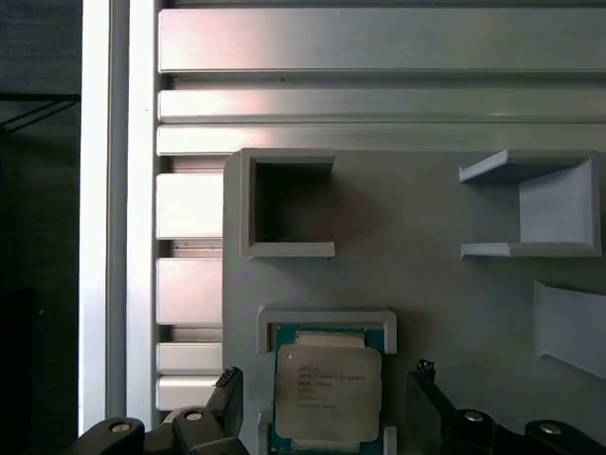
> For this image, determine the depth of point 570,324. Report lengths in centimetres.
Maybe 14.9 cm.
> I need to know: is point 295,117 over 40 cm from the camera? Answer yes or no.
No
> Tell me the distance from the camera to point 299,265. Report lengths in centimetres.
Maybe 16.9 cm.
> Check which of point 582,192 and point 454,331 is farther from the camera.
Probably point 454,331.
> Depth reading at point 124,332, in centimetres?
Estimated at 17.8 cm.
